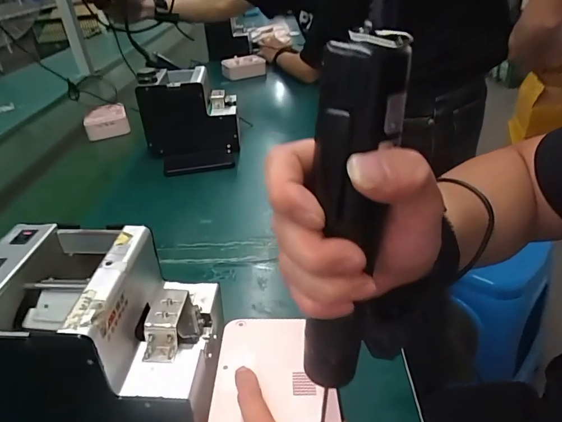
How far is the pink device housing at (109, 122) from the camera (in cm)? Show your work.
Edge pixels: (84, 127), (127, 116)
True size ~ 10.8 cm
Size in the image = sqrt((127 - 84)**2 + (127 - 116)**2) = 44 px
Focal length ~ 410 px
Distance = focal length * true size / size in the image = 410 * 10.8 / 44 = 100.6 cm
